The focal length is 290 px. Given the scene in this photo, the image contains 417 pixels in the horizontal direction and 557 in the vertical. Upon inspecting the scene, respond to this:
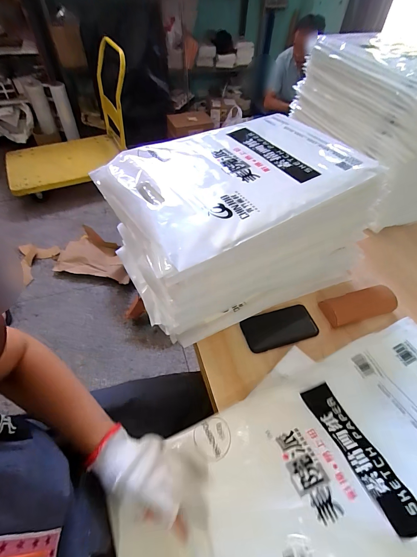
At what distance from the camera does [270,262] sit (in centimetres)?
50.5

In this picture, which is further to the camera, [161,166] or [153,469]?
[161,166]

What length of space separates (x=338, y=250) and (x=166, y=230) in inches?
15.55

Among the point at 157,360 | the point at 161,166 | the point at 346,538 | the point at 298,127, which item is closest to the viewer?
the point at 346,538

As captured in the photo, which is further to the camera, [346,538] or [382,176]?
[382,176]

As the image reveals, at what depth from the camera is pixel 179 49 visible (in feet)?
7.553

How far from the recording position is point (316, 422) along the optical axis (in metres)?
0.438

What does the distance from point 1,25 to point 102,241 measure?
5.081 feet

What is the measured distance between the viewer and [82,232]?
185.4 cm

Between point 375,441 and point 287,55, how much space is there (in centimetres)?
242.8

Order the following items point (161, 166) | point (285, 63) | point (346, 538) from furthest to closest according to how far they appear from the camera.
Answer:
point (285, 63) > point (161, 166) > point (346, 538)

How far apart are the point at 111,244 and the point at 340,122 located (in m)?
1.382

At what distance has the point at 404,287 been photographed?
666 millimetres

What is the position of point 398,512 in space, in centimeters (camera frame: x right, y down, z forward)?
(23.8, 29.2, 35.7)

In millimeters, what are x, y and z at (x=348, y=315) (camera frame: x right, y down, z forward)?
(291, 77, 593)

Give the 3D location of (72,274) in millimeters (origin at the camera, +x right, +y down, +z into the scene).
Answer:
(-774, -23, 1618)

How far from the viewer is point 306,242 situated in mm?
524

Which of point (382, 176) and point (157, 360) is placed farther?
point (157, 360)

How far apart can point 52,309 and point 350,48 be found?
1633 millimetres

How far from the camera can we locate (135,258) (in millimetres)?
613

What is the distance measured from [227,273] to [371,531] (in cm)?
36.9

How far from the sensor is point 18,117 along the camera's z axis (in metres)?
2.260

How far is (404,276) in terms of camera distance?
26.89 inches
